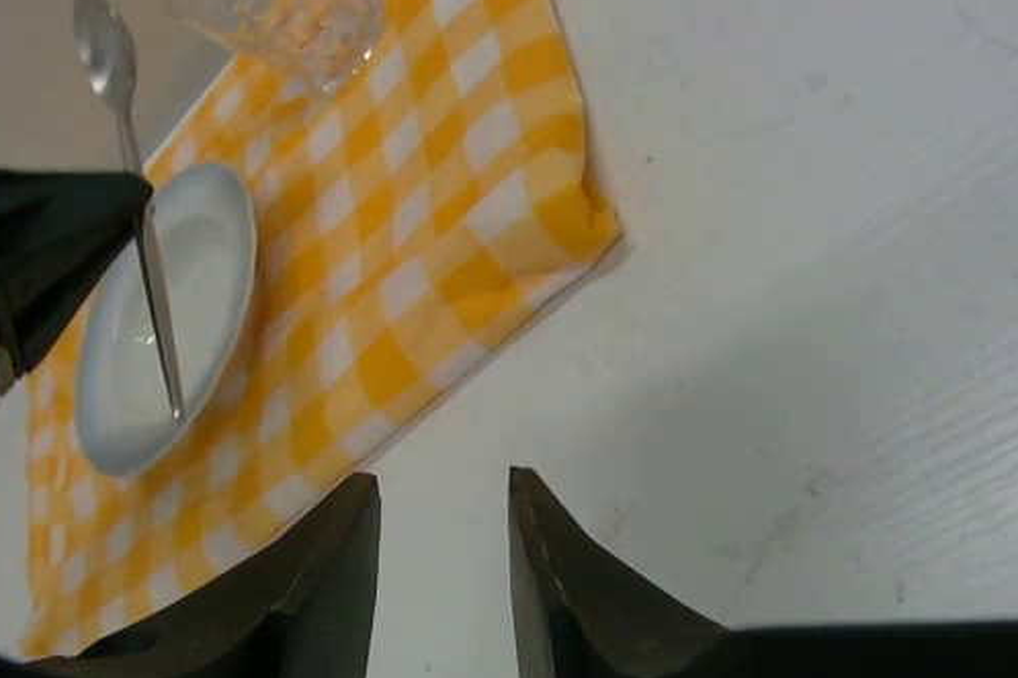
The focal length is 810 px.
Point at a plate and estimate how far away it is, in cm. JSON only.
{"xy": [205, 224], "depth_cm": 45.9}
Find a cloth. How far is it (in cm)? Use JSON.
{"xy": [429, 201], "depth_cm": 34.3}
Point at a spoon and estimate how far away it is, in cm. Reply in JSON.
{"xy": [105, 44], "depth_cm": 34.1}
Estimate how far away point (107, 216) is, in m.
0.295
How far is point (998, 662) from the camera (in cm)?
3.2
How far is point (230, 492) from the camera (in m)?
0.388
